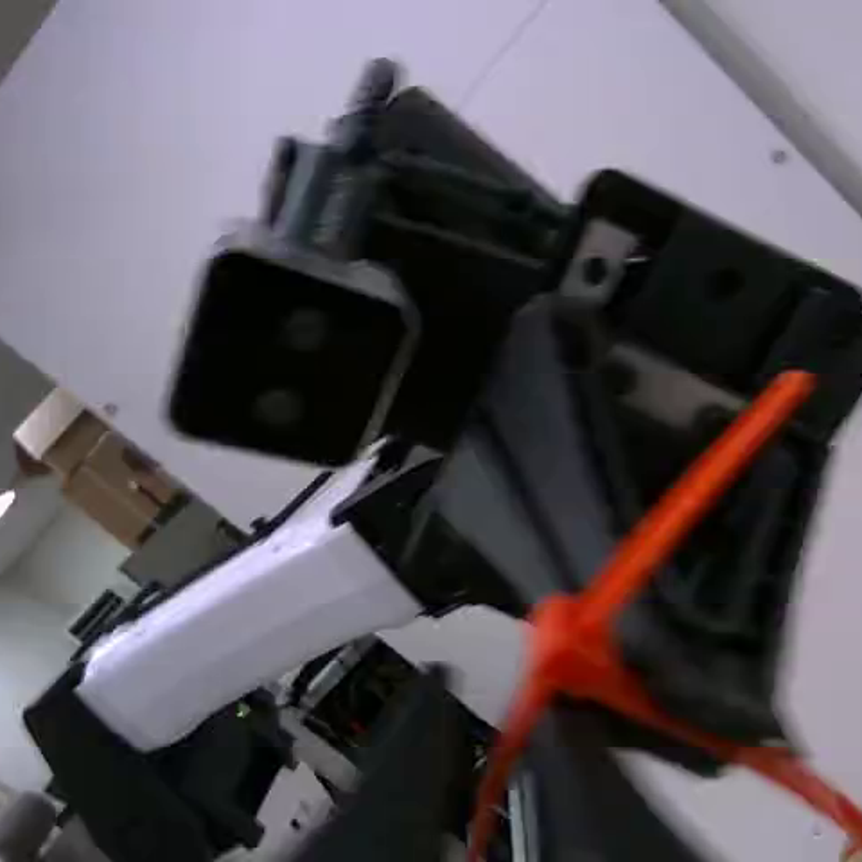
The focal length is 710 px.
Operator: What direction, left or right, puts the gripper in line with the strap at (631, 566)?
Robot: Right
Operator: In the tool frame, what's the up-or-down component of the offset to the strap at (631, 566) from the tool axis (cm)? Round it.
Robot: Up by 2 centimetres
